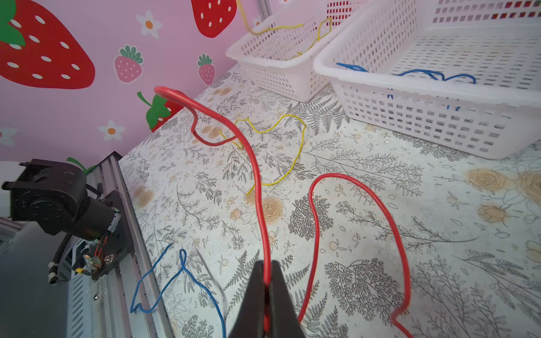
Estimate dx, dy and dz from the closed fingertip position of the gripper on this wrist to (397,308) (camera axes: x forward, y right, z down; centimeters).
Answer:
(7.8, 11.9, 7.2)

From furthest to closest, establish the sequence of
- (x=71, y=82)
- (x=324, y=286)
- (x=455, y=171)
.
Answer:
(x=71, y=82) → (x=455, y=171) → (x=324, y=286)

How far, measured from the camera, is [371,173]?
258 mm

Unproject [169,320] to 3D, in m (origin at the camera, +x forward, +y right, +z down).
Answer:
(0.241, -0.125, 0.187)

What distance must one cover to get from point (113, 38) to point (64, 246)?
489mm

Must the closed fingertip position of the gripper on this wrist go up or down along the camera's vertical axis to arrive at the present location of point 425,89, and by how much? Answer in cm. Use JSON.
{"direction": "up", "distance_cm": 11.5}

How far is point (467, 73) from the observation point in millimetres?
292

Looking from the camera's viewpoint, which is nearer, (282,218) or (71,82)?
(282,218)

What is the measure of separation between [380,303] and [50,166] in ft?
1.582

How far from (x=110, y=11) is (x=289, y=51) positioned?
18.75 inches

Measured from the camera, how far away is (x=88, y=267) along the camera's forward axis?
31.1 cm

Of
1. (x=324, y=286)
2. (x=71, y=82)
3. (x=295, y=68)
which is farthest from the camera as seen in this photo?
(x=71, y=82)

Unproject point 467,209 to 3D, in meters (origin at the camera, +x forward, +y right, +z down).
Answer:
(0.196, 0.208, 0.044)

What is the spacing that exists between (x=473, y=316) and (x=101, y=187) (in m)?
0.661

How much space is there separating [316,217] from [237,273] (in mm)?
122

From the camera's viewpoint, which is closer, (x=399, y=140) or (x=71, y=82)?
(x=399, y=140)

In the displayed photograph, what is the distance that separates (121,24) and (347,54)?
1.936ft

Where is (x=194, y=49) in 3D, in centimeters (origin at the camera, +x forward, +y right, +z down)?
(64.5, -24.9, -36.5)

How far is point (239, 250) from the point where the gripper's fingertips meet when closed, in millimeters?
179

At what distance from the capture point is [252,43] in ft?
1.606

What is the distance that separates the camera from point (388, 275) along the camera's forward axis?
188 mm

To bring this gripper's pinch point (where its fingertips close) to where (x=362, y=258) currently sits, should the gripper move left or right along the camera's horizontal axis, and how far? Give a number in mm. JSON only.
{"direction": "right", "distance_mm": 104}

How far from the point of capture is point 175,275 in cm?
26.8

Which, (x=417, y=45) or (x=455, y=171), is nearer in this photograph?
(x=455, y=171)

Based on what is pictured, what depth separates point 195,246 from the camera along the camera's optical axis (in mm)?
289

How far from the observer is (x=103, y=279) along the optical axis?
0.307 meters

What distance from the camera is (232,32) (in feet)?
2.321
